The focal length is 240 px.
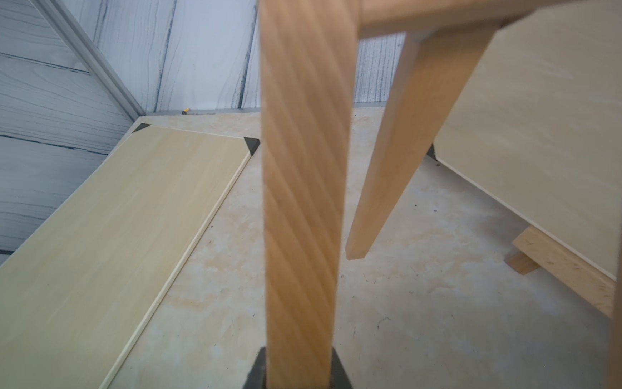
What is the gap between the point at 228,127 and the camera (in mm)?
469

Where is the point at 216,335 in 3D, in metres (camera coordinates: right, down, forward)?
(-0.104, 0.143, 0.246)

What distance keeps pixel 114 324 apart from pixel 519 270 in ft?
1.477

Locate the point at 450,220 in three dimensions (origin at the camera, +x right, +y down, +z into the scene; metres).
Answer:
(0.165, 0.030, 0.293)

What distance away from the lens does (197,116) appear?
0.511 meters

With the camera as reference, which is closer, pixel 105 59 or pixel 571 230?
pixel 571 230

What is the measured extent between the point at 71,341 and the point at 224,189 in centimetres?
25.0

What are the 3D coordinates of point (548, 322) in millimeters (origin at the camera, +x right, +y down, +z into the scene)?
(217, 110, 222)

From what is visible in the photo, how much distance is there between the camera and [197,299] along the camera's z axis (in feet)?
0.893

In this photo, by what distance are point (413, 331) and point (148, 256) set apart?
33.6 centimetres

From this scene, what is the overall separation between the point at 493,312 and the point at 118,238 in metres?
0.475

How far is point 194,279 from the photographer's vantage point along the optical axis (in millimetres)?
289

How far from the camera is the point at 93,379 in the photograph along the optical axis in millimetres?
230

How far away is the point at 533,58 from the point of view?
209 millimetres

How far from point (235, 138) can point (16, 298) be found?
37.7 centimetres

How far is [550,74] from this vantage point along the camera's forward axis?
0.666 feet

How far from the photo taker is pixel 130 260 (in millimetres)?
313

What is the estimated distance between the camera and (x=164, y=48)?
0.464 meters

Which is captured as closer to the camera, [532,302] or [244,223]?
[532,302]

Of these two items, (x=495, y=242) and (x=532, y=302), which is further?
(x=495, y=242)

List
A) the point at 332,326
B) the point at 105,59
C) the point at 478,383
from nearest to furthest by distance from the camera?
the point at 332,326, the point at 478,383, the point at 105,59

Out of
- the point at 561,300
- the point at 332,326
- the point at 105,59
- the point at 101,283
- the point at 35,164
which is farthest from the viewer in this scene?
the point at 105,59

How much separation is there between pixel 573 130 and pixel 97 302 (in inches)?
20.04
